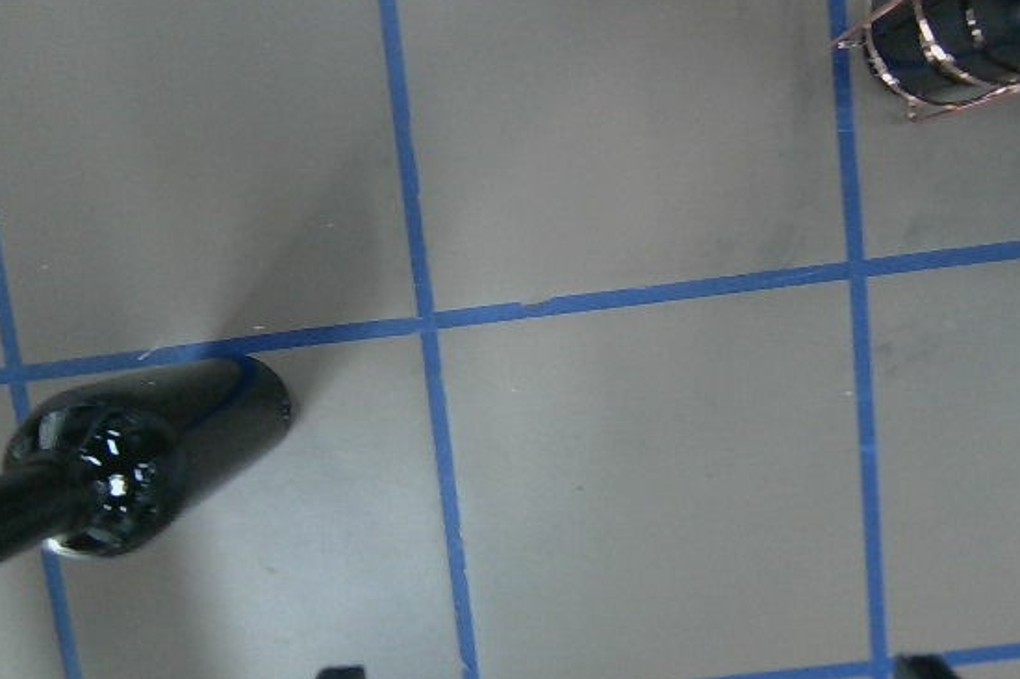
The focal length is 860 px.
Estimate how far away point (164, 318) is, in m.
0.489
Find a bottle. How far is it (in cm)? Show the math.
Position in the image: (108, 459)
Edge pixels: (101, 383), (139, 545)
Apparent span = sqrt((139 - 101)^2 + (545 - 383)^2) = 166 px
True span: about 6.9 cm
Depth = focal length * true span / apparent span = 860 * 6.9 / 166 = 35.7 cm
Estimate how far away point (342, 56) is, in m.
0.469
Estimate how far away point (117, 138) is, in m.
0.476
